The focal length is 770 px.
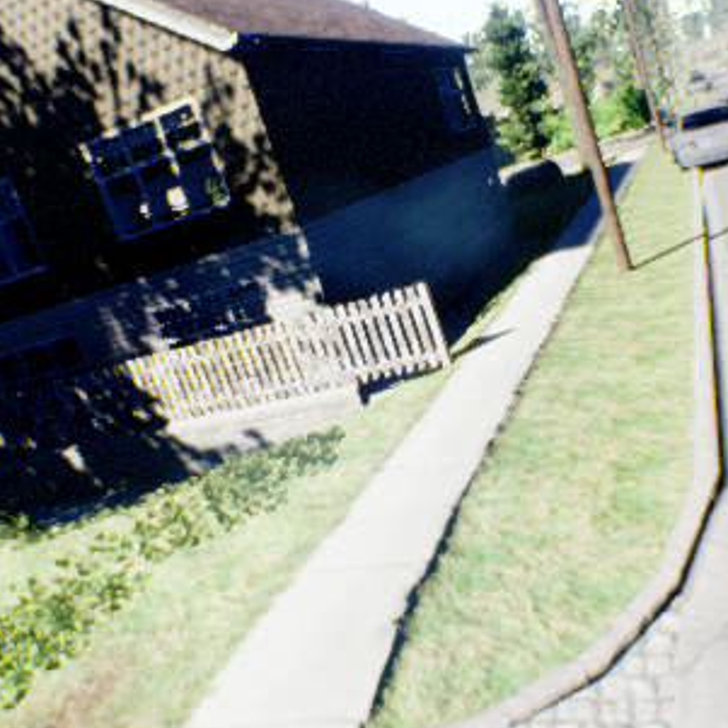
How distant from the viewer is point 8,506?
630 inches

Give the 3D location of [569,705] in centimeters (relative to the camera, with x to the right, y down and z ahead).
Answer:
(111, 181, 422)

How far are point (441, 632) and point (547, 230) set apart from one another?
72.5 feet

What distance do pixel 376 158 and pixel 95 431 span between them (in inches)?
343

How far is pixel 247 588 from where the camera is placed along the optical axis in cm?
688

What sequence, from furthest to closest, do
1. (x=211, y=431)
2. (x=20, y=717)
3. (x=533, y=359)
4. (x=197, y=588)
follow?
(x=211, y=431) > (x=533, y=359) > (x=197, y=588) > (x=20, y=717)

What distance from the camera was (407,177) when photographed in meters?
19.4

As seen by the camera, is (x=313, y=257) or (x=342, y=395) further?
(x=313, y=257)

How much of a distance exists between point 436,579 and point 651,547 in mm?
1536

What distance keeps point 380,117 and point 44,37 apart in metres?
7.65

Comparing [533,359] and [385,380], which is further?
[385,380]

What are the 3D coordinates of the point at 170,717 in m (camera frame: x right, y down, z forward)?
(-1.28, 2.32, 5.31)

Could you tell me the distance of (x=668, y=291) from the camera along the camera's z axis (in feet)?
35.5

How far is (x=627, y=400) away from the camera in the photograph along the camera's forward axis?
7.65 metres

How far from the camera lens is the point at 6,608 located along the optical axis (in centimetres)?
823

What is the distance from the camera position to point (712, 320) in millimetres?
9399

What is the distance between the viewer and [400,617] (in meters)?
5.44

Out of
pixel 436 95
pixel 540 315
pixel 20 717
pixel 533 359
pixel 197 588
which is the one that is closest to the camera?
pixel 20 717

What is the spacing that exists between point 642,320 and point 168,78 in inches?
377

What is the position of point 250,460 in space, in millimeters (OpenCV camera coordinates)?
(-1477, 1231, 10274)

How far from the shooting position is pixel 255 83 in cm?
1375

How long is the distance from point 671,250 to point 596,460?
7.84 metres

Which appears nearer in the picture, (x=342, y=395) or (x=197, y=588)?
(x=197, y=588)
